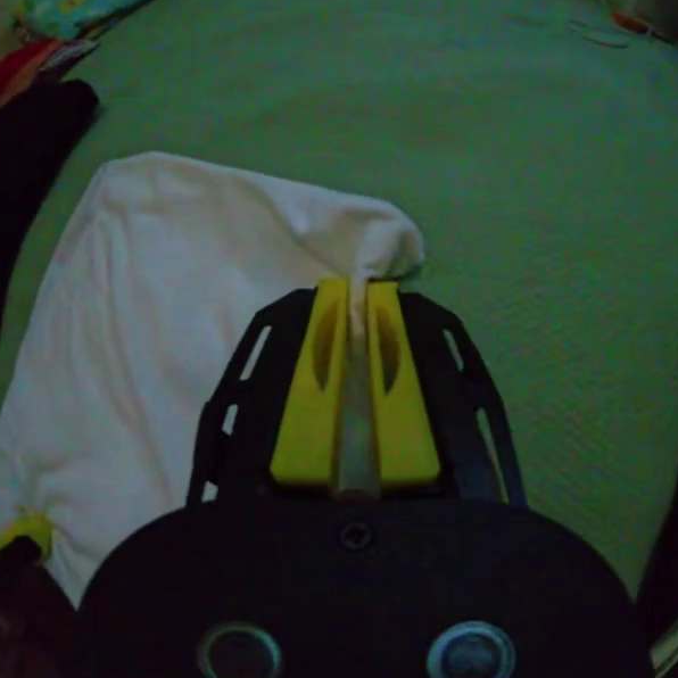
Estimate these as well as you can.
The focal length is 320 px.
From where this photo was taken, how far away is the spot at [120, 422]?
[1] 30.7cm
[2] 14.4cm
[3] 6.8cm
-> [1]
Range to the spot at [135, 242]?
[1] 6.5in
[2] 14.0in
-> [2]
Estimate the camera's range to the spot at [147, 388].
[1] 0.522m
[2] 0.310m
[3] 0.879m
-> [2]
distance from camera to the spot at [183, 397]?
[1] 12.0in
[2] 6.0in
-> [1]
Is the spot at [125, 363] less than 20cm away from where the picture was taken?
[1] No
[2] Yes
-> [1]
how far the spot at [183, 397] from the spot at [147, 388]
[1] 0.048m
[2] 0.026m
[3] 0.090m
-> [1]
